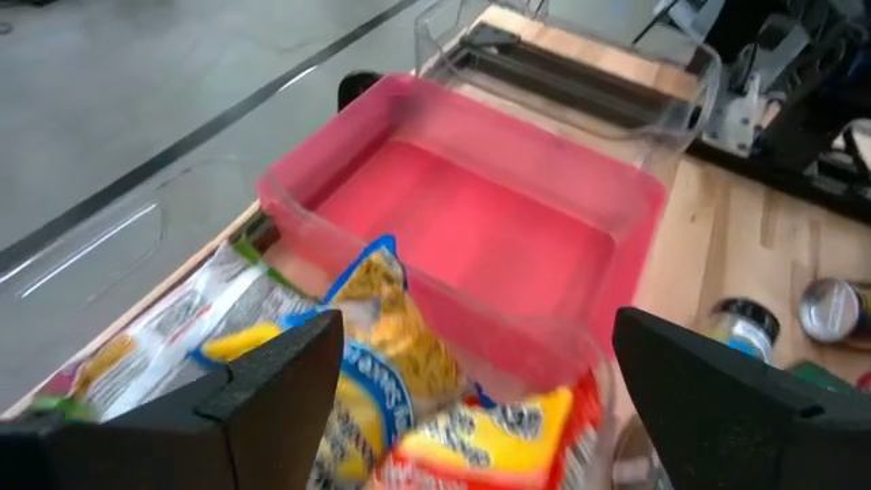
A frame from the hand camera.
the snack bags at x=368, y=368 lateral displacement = Left by 4.4 cm
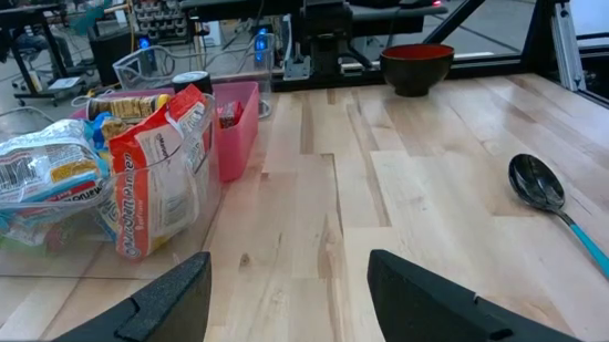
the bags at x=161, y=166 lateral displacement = Left by 8.1 cm
